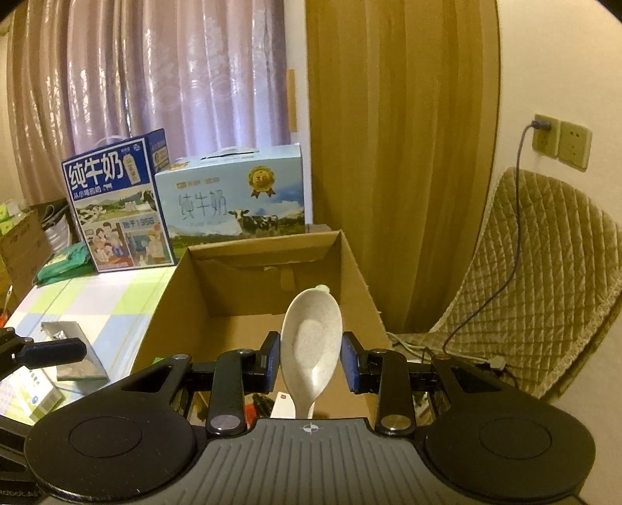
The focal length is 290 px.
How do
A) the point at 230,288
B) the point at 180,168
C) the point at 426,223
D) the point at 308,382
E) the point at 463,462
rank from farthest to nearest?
the point at 426,223, the point at 180,168, the point at 230,288, the point at 308,382, the point at 463,462

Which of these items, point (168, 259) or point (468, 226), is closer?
point (168, 259)

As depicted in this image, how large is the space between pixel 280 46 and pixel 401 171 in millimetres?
964

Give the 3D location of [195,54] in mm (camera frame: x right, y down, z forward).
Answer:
(-549, -1032, 1041)

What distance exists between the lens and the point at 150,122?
1.172m

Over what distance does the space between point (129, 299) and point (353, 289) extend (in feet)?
1.408

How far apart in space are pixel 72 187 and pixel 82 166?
0.197 ft

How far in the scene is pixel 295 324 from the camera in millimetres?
150

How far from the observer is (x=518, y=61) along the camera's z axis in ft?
1.412

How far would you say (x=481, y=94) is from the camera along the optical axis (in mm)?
544

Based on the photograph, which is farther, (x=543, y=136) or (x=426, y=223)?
(x=426, y=223)

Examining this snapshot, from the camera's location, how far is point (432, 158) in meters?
0.634

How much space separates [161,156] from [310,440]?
1.907ft

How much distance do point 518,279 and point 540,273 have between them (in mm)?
68

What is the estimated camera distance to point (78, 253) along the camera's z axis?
1.757ft

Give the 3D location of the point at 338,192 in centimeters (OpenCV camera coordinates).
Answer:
(6.7, -17.8, 66.0)

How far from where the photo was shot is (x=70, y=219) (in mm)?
1248

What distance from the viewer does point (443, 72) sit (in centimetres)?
51.4

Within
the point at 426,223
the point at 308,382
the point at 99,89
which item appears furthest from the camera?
the point at 99,89

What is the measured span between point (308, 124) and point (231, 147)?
0.876 metres

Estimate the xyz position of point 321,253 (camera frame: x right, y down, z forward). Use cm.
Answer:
(1.6, -2.0, 39.1)

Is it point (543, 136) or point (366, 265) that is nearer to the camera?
point (543, 136)

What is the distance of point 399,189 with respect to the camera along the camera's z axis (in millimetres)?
672
